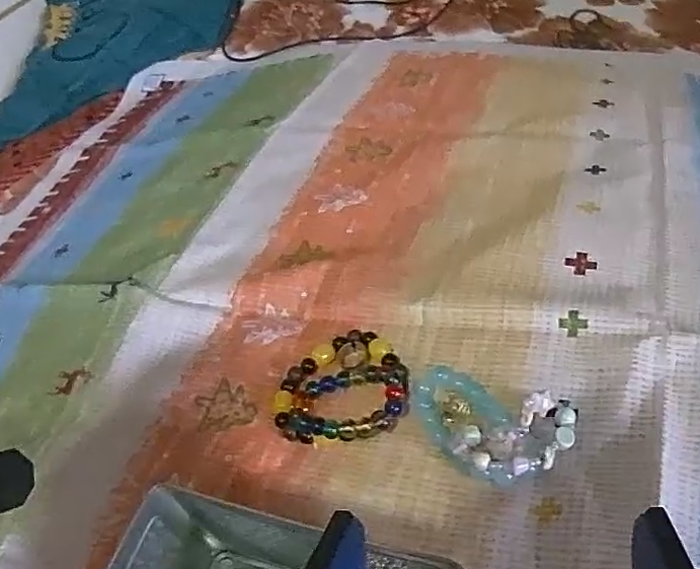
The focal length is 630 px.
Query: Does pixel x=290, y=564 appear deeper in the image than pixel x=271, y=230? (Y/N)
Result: N.
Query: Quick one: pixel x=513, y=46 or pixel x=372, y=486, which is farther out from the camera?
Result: Pixel x=513, y=46.
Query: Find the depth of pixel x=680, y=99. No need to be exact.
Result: 20 in.
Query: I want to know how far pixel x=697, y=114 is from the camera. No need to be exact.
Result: 19 in.
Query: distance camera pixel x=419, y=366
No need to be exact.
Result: 14 in.
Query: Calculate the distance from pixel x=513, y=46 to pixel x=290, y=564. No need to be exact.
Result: 24 in.
